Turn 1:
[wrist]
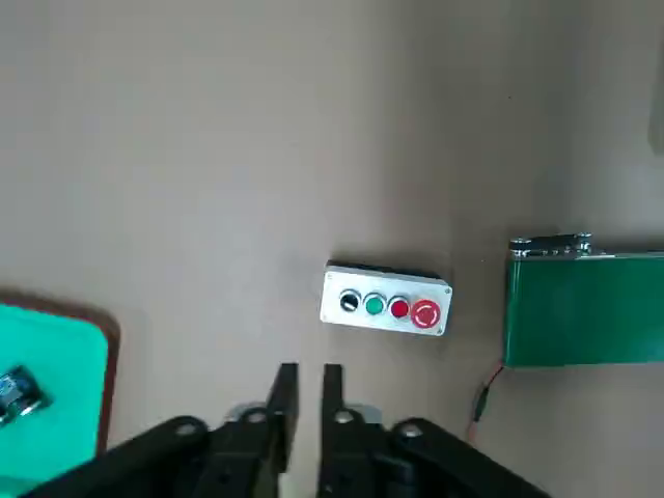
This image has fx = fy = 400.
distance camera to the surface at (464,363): 0.627 m
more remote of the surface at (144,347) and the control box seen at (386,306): the surface at (144,347)
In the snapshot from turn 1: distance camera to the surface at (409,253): 0.591 m
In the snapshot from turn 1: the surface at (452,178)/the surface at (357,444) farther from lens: the surface at (452,178)
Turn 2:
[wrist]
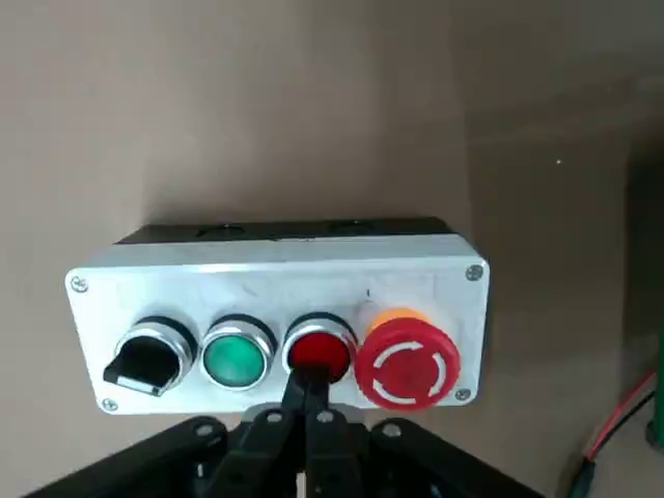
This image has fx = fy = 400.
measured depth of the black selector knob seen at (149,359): 0.154 m
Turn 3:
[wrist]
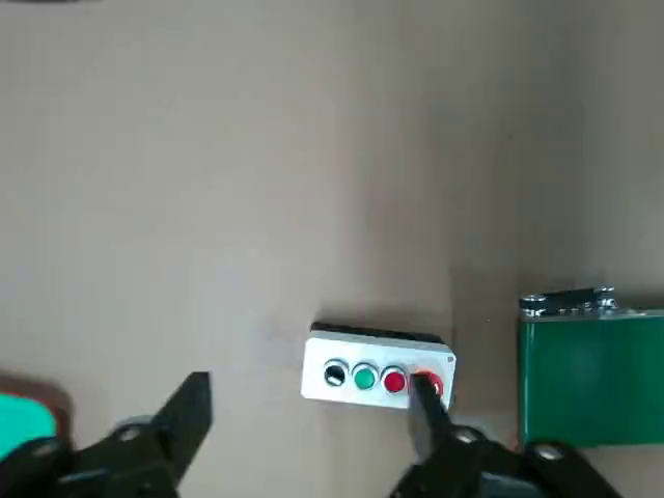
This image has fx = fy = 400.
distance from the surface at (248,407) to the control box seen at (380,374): 0.194 m
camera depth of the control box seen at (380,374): 0.453 m
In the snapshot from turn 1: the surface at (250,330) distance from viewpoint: 0.616 m
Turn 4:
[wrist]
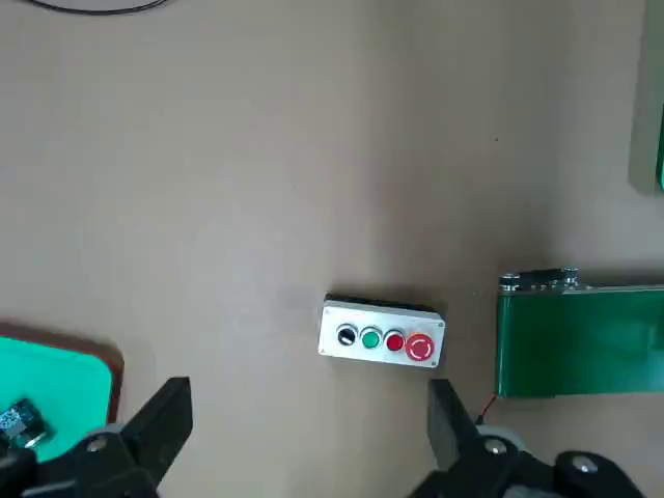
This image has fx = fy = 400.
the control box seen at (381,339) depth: 0.550 m
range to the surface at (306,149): 0.581 m
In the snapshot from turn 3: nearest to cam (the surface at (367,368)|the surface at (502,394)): the surface at (367,368)
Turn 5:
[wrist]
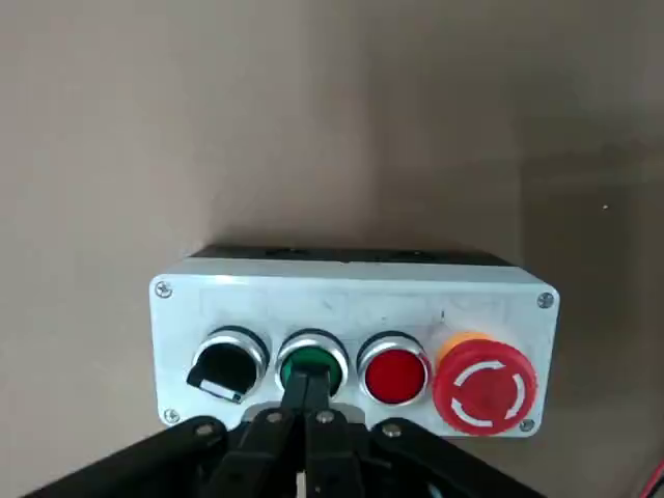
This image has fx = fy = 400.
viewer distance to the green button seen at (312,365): 0.150 m
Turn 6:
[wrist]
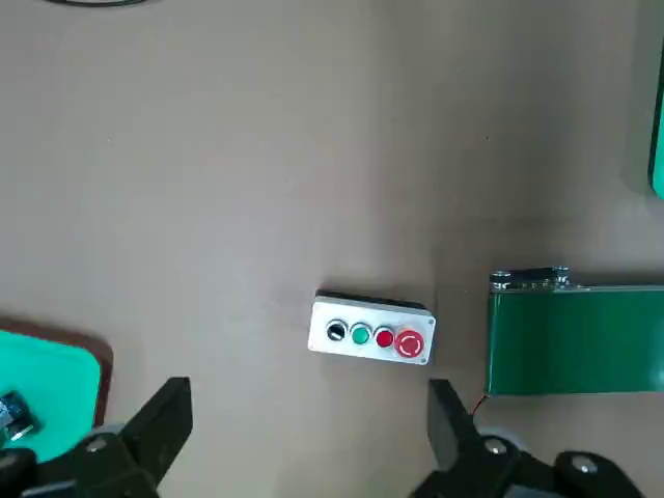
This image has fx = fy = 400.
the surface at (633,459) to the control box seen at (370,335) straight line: 0.514 m
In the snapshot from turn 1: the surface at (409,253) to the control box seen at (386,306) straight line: 0.101 m
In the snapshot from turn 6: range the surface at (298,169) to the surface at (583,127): 0.420 m
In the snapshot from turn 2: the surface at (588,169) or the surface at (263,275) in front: the surface at (263,275)
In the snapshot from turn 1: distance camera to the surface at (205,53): 0.535 m
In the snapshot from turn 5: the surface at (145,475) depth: 0.087 m
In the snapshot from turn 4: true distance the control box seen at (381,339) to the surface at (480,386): 0.216 m
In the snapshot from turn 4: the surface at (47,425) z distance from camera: 0.641 m
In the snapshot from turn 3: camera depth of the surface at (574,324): 0.452 m
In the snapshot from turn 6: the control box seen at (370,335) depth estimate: 0.548 m
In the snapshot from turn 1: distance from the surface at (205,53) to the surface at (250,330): 0.396 m
